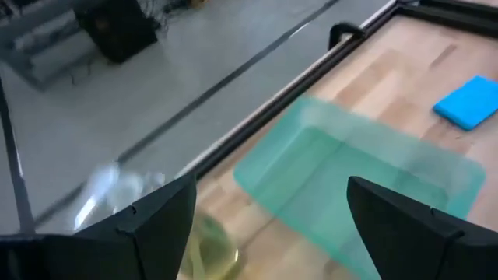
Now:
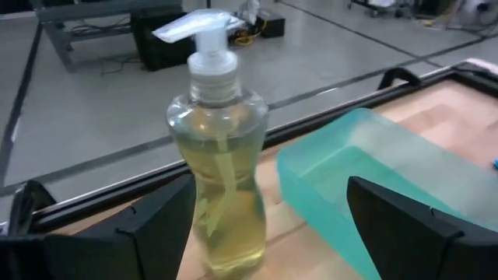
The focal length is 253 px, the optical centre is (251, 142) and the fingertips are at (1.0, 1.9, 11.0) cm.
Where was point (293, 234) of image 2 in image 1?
[267, 229]
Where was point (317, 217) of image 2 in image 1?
[285, 208]
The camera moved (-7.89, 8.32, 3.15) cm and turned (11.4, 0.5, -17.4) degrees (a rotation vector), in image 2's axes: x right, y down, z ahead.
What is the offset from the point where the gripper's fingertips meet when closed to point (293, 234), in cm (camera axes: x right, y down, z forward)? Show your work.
Match in image 1: (267, 229)
Lens distortion: small
With the camera's turn undone = (267, 229) rotated by (-11.4, -0.5, 17.4) degrees = (229, 290)
Parallax in x = 229 - 293 = -64 px
Pixels from centre = 229 - 251 = -22 px
Depth = (focal length * move right - pixels from centre * move ahead) / parallax = (253 * (-7.89) - (-22) * 3.15) / (-64) = (-1996.17 - (-69.3)) / (-64) = -1926.87 / (-64) = 30.1 cm
Right of the camera = (x - centre x) * depth / focal length = (293 - 251) * 30.1 / 253 = 5.0 cm
Down from the camera = (y - centre y) * depth / focal length = (234 - 142) * 30.1 / 253 = 10.9 cm
From the fingertips = (right, down, depth) - fingertips = (5.0, 10.9, 30.1) - (1.0, 1.9, 11.0) = (4.0, 9.0, 19.1) cm
Would the fingertips close on that exact spot? no
